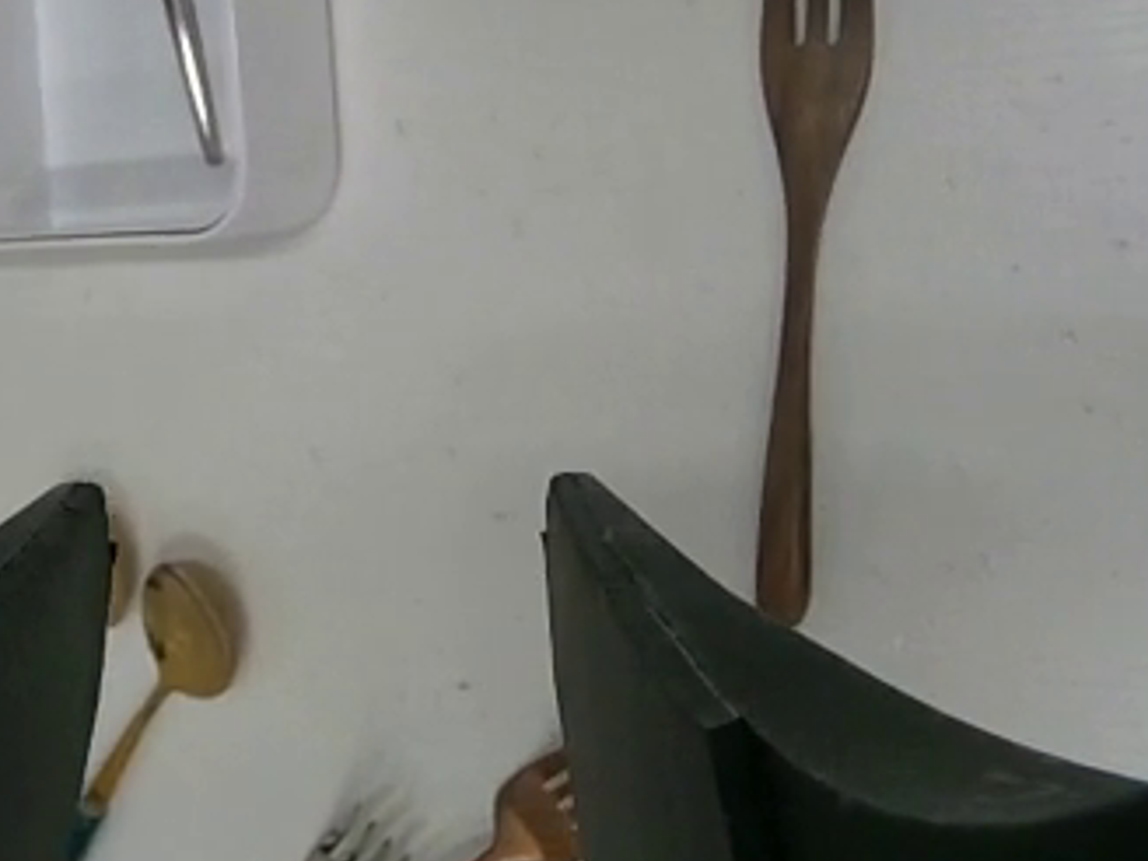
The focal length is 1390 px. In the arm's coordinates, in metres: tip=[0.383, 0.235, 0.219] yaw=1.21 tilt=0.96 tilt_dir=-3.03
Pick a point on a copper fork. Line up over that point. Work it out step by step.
Copper fork: at (799, 267)
Spot straight below the gripper: (816, 368)
Error right in the picture ≈ -0.003 m
Error up in the picture ≈ 0.022 m
Picture right, in the arm's axes = (cos(yaw), sin(yaw)) = (cos(1.21), sin(1.21)) = (0.353, 0.936)
Picture up, in the arm's axes = (-sin(yaw), cos(yaw)) = (-0.936, 0.353)
Move = error right · picture right + error up · picture up = -0.003 · (0.353, 0.936) + 0.022 · (-0.936, 0.353) = (-0.022, 0.005) m
Target = tip + move = (0.383, 0.235) + (-0.022, 0.005) = (0.361, 0.240) m
Distance to move = √((-0.022)² + 0.005²) = 0.023 m
Lined up before moving (within 0.02 m)? 0.023 ≥ 0.02, so no
